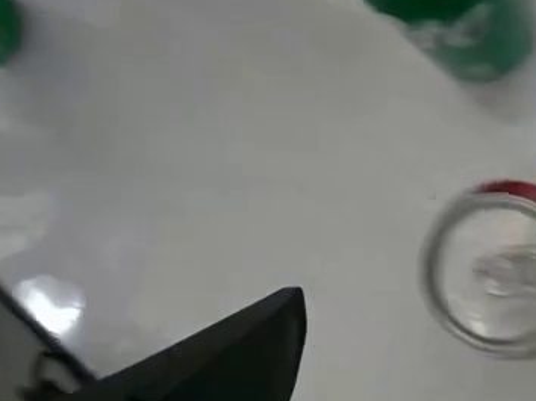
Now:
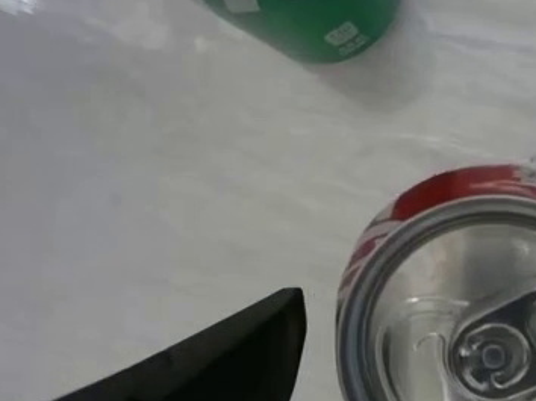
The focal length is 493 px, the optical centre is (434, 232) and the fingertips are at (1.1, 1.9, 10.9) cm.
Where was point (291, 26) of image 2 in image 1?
[453, 60]
